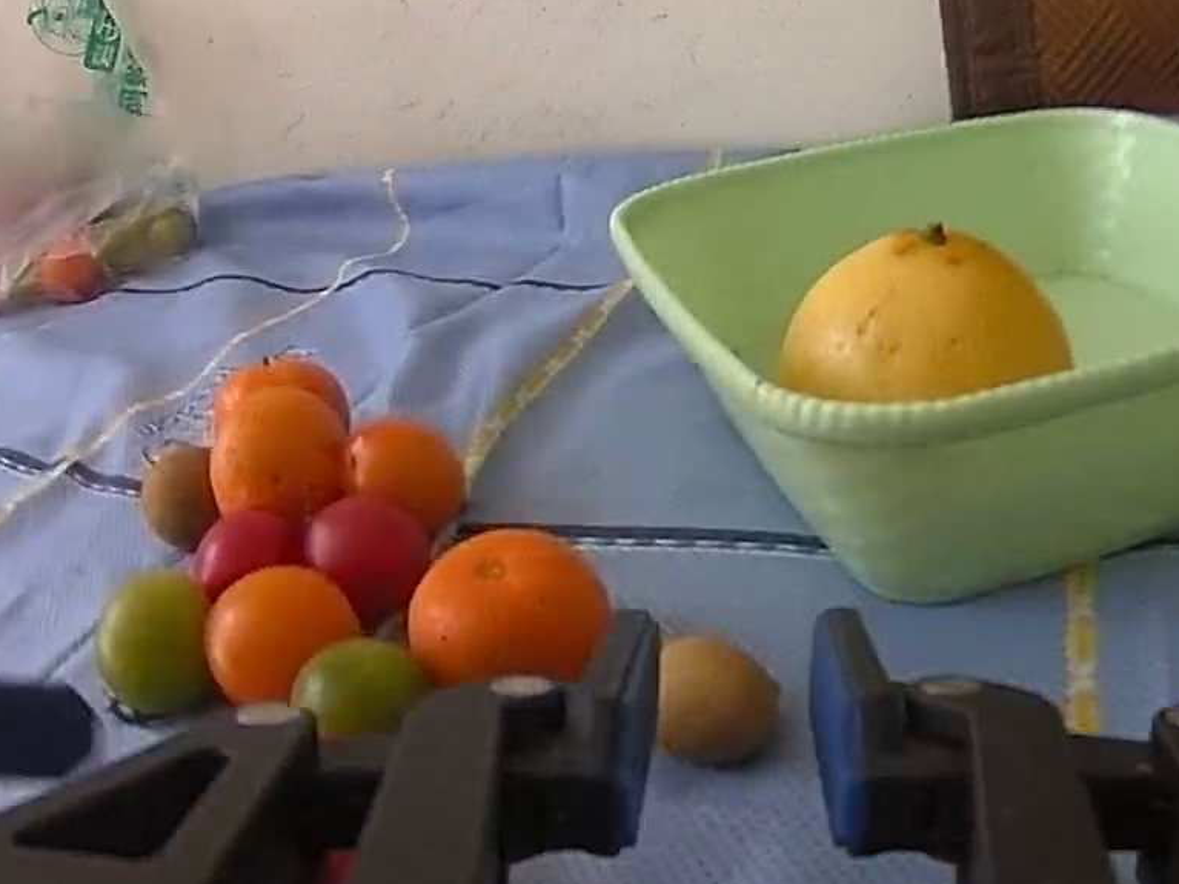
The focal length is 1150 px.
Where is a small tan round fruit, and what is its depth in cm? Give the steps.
Position in the image: (717, 694)
Edge pixels: (718, 638), (718, 764)
Size in pixels = 764 - 638 = 126 px
Physical size: about 2.2 cm
Depth = focal length * physical size / size in pixels = 1150 * 2.2 / 126 = 20.1 cm
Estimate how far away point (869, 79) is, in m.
0.47
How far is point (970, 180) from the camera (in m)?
0.36
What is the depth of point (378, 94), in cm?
54.1
